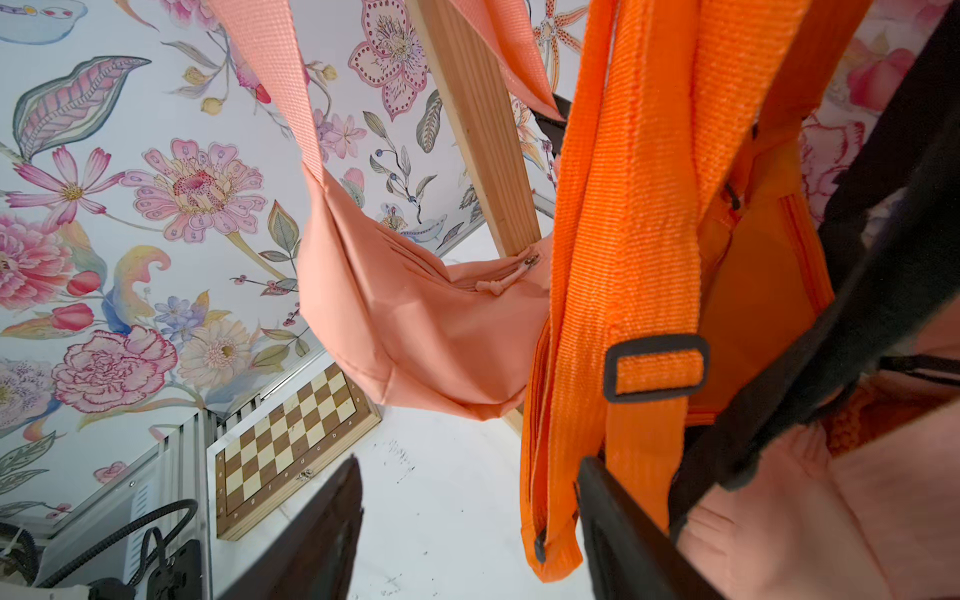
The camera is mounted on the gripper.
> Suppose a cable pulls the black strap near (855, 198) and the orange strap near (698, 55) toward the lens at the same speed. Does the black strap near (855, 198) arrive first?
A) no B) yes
A
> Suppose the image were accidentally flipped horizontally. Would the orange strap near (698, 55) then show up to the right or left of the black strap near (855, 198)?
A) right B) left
A
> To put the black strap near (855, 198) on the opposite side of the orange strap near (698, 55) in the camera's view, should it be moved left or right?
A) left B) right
A
